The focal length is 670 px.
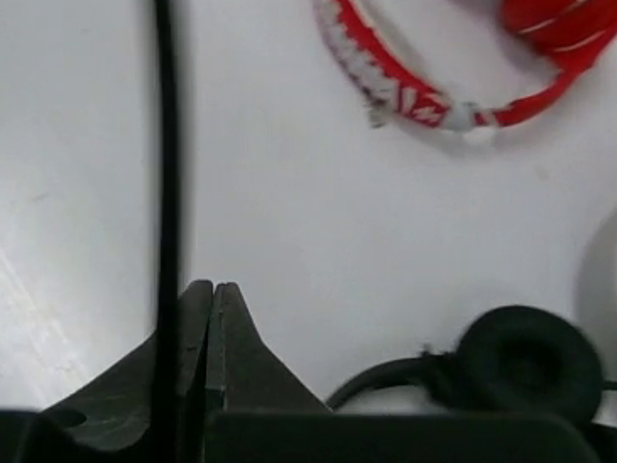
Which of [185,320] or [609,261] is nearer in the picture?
[185,320]

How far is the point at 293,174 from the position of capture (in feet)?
1.248

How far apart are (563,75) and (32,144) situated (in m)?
0.319

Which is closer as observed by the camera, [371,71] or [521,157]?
[371,71]

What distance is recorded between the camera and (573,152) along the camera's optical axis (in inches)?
17.66

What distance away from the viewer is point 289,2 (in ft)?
1.416

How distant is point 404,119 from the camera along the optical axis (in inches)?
16.50

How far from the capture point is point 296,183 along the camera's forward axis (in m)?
0.379

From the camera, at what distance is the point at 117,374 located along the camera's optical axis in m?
0.090

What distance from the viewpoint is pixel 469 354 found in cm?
32.9

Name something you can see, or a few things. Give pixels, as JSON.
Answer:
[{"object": "thin dark cable", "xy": [166, 66]}]

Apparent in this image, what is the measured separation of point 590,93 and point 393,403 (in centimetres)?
27.2

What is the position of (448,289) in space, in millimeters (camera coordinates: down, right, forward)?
(32, 77, 380)

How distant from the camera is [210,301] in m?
0.127

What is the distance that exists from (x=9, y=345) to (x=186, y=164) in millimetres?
131

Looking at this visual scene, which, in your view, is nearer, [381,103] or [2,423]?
[2,423]

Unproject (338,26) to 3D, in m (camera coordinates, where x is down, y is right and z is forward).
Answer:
(-0.126, 0.018, 0.406)
